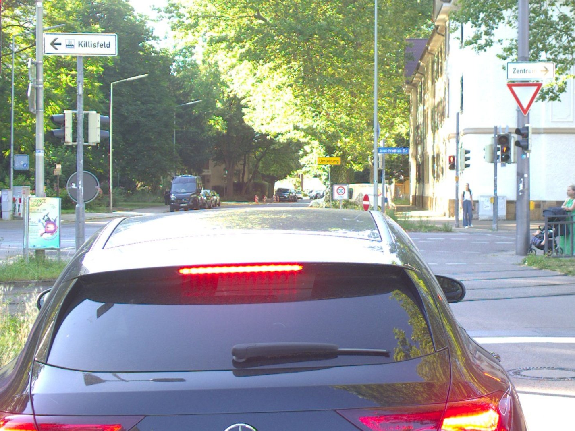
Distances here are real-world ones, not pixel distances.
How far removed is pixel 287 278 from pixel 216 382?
1.68 ft

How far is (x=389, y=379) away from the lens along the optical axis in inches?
151

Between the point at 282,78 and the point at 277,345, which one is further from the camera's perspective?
the point at 282,78

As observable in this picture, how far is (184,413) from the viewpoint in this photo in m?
3.66

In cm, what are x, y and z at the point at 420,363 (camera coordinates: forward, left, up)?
(389, -38, -42)

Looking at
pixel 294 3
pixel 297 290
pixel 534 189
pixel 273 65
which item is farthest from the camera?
pixel 273 65

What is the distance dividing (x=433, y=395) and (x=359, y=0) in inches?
2476

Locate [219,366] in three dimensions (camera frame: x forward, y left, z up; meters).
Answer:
(3.79, 0.19, -0.41)

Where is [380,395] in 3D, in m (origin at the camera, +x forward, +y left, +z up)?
(3.71, -0.25, -0.48)

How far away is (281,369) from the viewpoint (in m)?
3.78

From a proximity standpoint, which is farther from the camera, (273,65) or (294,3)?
(273,65)

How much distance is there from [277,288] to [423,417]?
635 mm

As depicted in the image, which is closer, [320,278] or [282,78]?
[320,278]

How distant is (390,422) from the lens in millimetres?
3751

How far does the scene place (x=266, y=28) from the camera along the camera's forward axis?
204ft

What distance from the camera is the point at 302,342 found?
12.6 ft

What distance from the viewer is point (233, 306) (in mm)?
4053

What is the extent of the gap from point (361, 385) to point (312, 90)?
239ft

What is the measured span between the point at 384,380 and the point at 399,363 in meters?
0.08

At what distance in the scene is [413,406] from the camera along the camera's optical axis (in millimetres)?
3748

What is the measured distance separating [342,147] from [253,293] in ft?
208

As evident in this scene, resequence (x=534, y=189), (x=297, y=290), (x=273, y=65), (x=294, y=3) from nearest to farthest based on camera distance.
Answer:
1. (x=297, y=290)
2. (x=534, y=189)
3. (x=294, y=3)
4. (x=273, y=65)

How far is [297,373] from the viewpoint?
3.80 m
